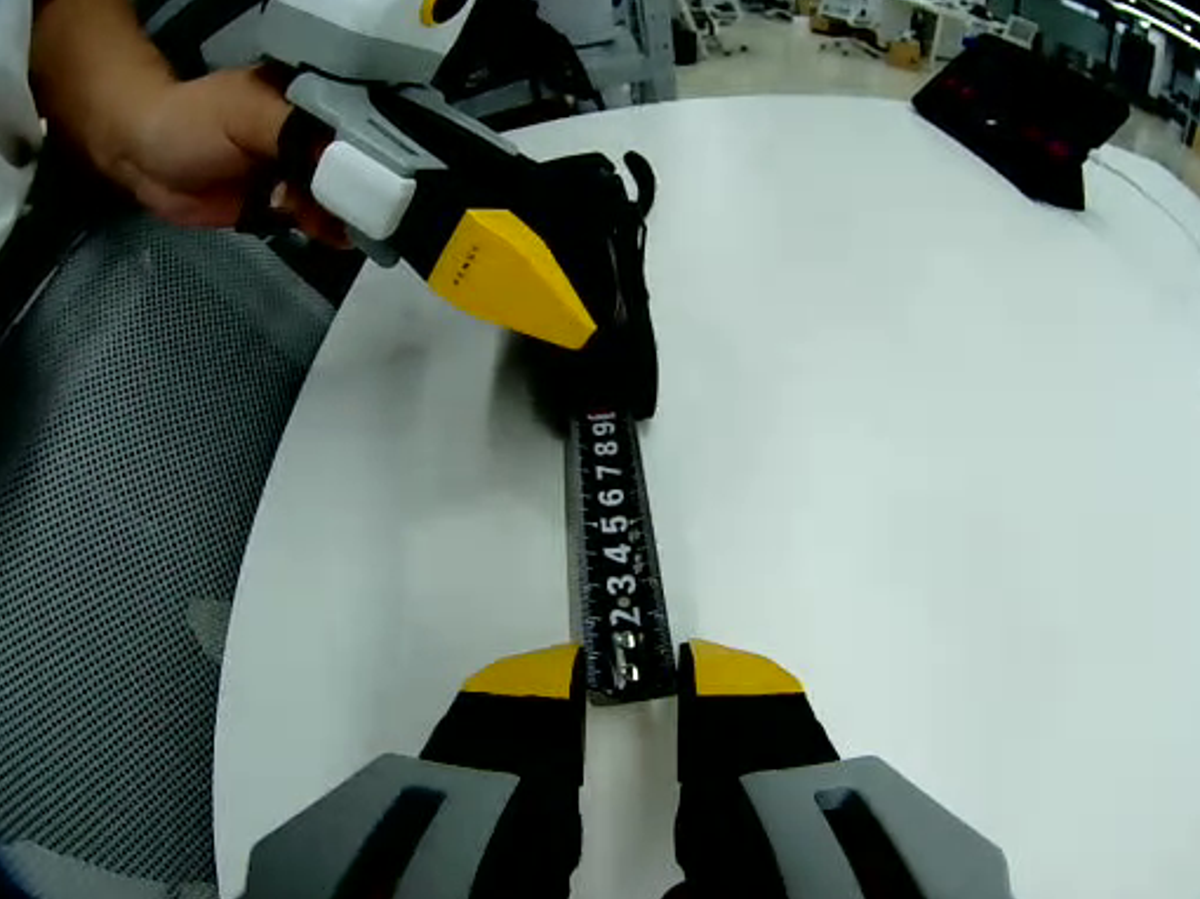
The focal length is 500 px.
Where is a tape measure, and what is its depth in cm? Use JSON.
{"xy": [622, 634], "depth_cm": 11.3}
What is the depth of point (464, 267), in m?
0.136
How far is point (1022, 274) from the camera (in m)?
0.226
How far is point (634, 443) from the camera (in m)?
0.170
